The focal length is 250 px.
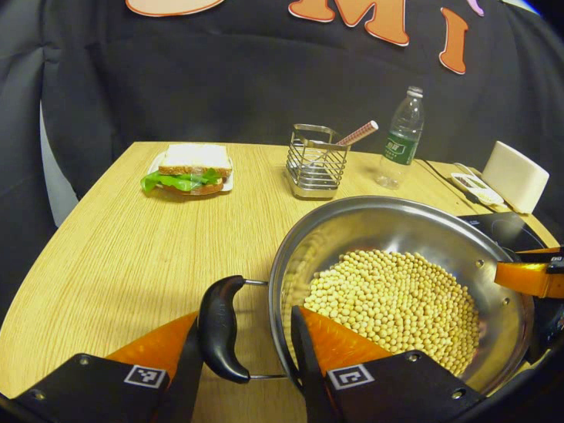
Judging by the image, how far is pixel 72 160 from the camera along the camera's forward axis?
0.48 m

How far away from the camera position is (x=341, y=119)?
2.079ft

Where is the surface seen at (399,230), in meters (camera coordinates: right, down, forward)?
(0.138, 0.027, 0.265)

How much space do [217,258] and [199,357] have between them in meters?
0.16

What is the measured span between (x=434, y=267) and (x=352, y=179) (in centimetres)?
26.8

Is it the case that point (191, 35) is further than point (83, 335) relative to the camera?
Yes

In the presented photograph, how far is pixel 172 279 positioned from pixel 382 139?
0.71 metres

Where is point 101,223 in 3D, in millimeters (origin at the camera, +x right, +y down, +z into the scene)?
(-226, 20, 251)

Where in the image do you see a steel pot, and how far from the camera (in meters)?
(382, 221), 0.258 meters

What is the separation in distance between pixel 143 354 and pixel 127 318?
116 millimetres

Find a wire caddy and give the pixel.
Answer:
(317, 160)

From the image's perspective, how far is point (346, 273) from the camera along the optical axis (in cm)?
24.3

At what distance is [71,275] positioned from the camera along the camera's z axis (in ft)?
0.57

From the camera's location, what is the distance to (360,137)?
322 millimetres

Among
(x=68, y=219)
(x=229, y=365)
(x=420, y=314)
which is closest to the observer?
(x=229, y=365)

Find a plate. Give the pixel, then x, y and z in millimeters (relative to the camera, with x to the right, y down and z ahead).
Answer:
(228, 185), at (-80, -45, 362)

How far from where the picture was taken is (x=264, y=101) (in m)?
0.57

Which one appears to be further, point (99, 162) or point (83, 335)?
point (99, 162)

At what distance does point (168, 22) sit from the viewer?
374 millimetres

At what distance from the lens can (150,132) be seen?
559 millimetres
